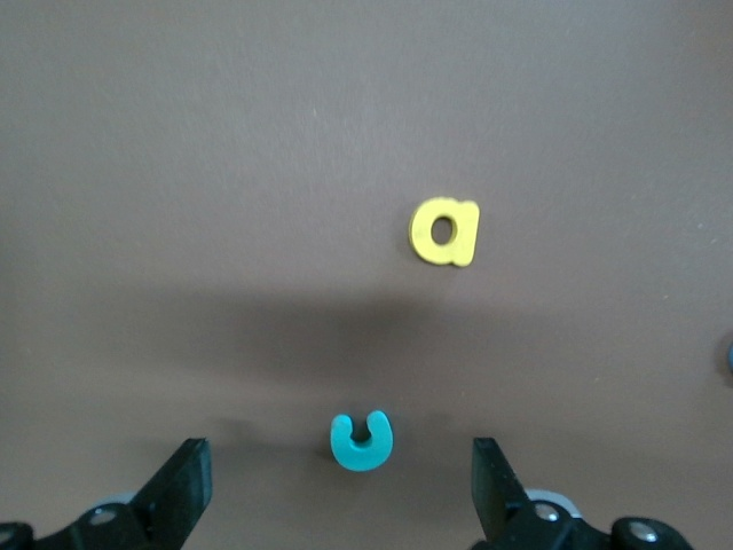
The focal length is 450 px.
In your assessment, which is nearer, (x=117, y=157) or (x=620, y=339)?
(x=117, y=157)

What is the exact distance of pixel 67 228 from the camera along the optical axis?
162mm

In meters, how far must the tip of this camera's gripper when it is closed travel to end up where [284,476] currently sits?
0.033

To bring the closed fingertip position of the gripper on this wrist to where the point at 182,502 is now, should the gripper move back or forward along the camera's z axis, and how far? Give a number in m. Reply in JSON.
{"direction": "back", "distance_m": 0.036}

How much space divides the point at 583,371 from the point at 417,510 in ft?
0.295

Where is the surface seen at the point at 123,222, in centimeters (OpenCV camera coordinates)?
(-9.2, -2.1, 16.3)

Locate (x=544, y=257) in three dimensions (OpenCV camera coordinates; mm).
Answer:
(70, -9, 177)

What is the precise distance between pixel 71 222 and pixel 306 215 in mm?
86

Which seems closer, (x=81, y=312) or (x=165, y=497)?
(x=165, y=497)

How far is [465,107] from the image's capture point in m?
0.168

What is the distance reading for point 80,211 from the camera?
0.162m

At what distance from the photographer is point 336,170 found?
167 millimetres

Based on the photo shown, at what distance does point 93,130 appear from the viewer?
0.521 ft

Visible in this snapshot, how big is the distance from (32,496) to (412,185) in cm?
19.1

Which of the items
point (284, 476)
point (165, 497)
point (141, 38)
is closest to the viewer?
point (165, 497)

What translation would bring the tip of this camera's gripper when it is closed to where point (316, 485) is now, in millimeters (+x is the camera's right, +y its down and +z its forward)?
(-11, 21, 15)

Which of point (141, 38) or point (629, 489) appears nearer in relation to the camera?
point (141, 38)

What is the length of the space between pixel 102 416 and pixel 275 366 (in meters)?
0.070

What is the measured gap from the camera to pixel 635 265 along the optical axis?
18.0 centimetres

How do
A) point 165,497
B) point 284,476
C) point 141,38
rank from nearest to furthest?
point 165,497
point 141,38
point 284,476

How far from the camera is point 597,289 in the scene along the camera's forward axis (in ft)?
0.590

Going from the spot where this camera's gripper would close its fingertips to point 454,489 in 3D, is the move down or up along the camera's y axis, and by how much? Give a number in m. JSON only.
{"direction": "down", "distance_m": 0.025}

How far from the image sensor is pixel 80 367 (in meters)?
0.168

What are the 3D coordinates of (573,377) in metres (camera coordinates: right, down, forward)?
(0.084, 0.040, 0.183)

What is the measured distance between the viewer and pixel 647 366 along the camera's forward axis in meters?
0.185

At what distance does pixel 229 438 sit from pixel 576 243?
0.520ft
